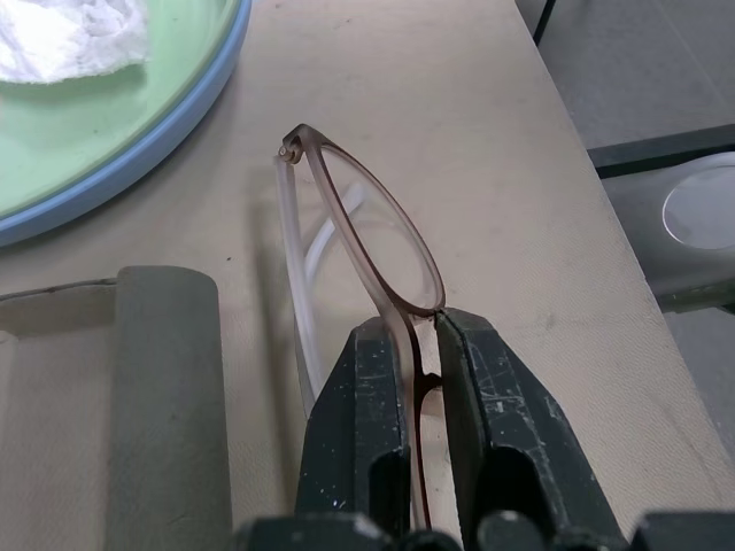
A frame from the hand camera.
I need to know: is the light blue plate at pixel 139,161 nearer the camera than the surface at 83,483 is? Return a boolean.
False
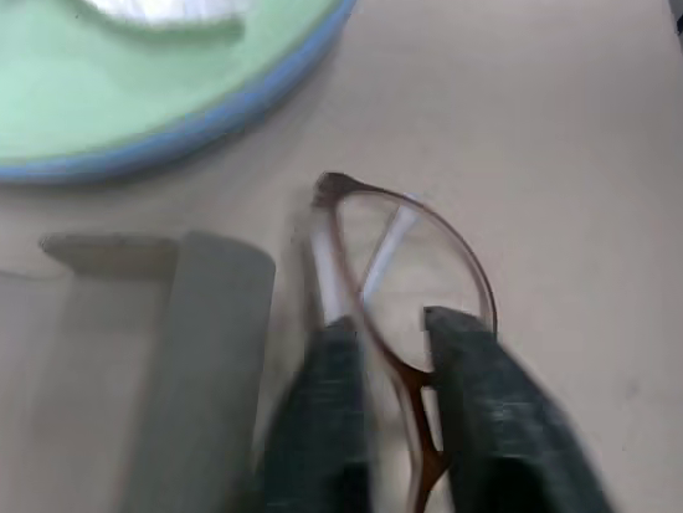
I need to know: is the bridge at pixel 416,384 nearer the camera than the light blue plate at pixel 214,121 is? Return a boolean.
True
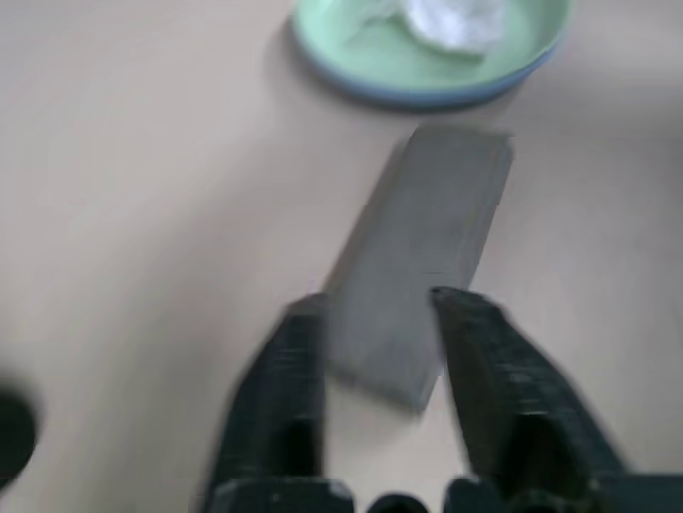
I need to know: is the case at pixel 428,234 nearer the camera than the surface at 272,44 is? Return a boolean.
True
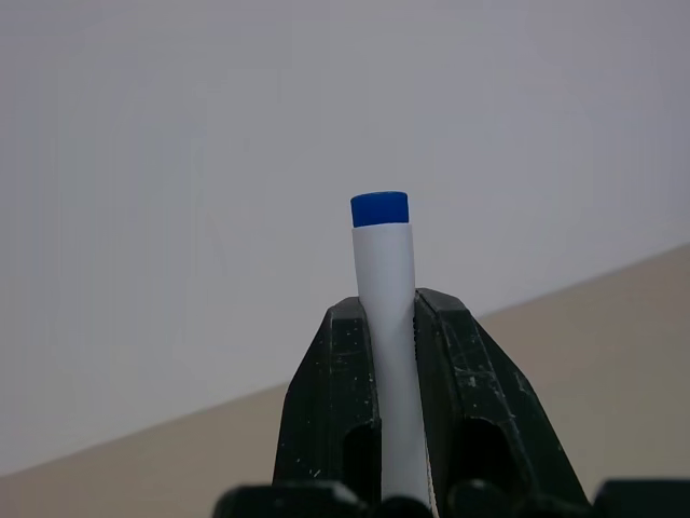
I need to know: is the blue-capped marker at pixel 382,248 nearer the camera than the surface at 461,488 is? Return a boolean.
False
